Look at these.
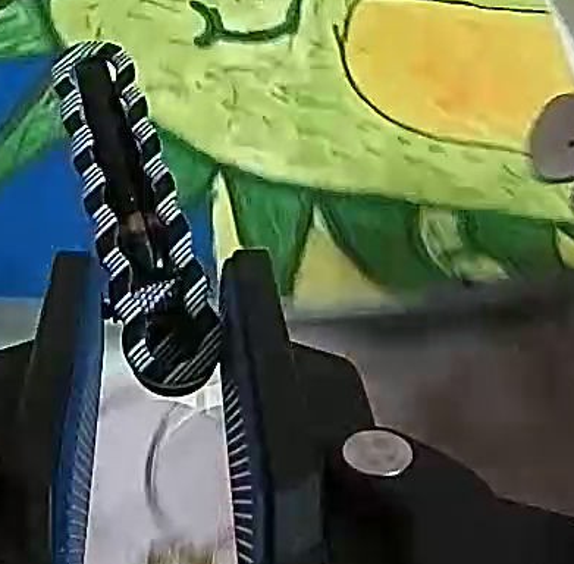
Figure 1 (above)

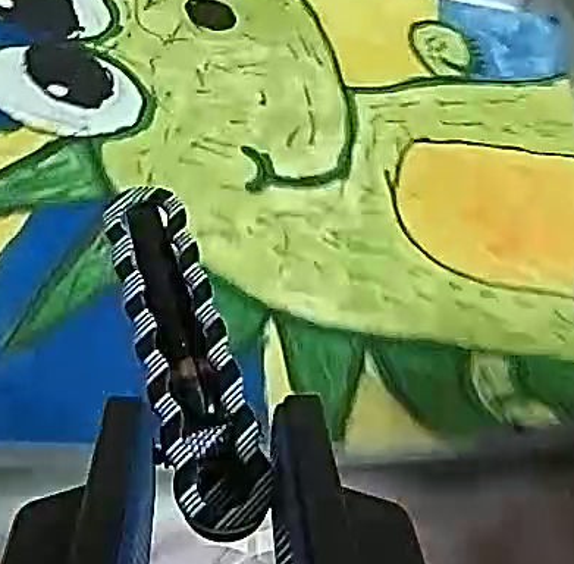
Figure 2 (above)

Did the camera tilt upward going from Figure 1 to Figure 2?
yes
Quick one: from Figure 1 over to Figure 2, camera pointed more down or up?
up
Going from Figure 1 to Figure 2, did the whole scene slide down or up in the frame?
down
